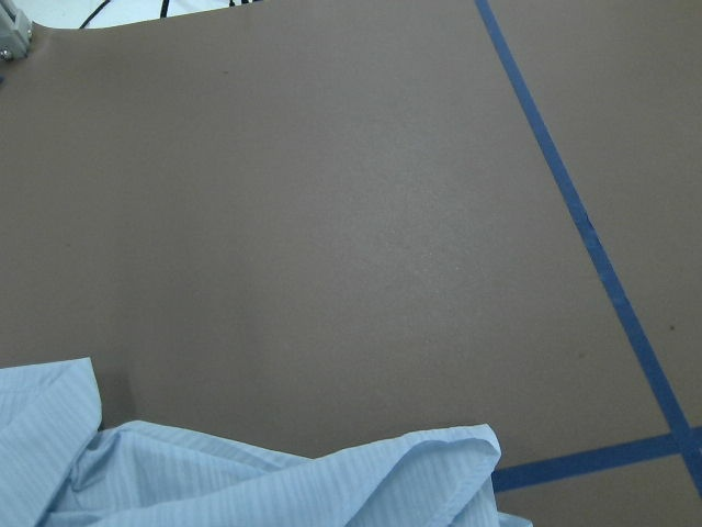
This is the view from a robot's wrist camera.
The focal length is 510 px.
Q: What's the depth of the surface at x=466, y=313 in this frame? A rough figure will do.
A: about 12 inches
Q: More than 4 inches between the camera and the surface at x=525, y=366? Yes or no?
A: yes
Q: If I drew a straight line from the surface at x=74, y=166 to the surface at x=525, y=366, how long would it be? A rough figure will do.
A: about 13 inches
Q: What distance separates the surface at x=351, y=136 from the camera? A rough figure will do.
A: about 14 inches
